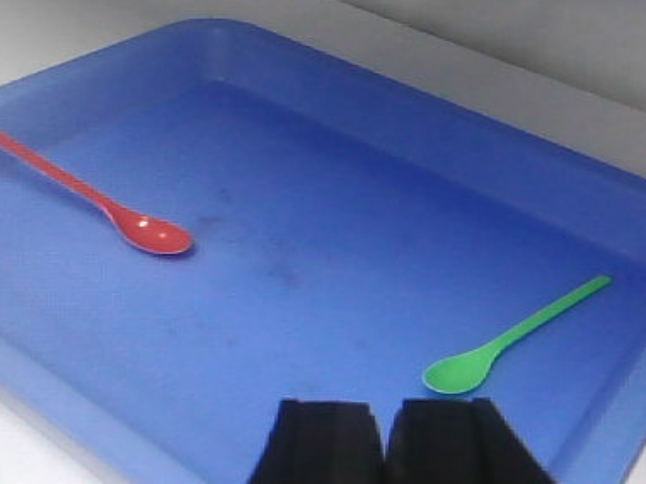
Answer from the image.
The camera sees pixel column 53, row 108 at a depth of 0.414m.
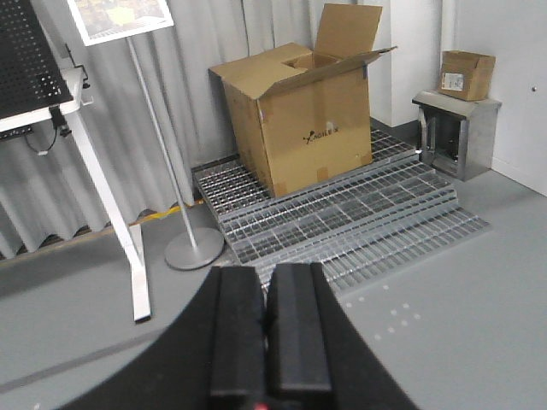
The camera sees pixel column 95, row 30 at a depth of 1.284m.
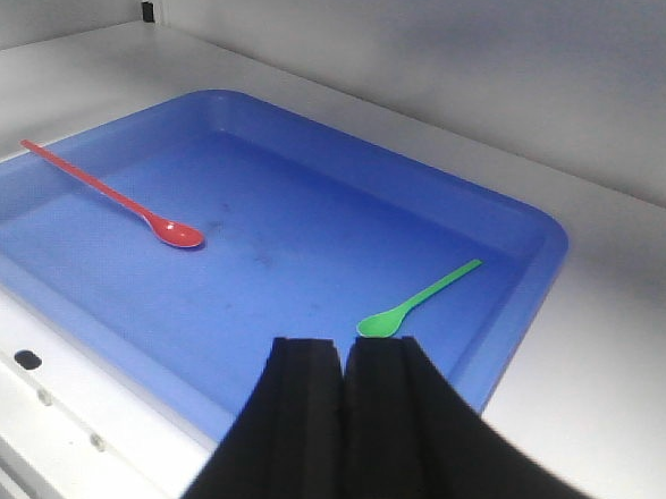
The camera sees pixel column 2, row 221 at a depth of 0.350m.
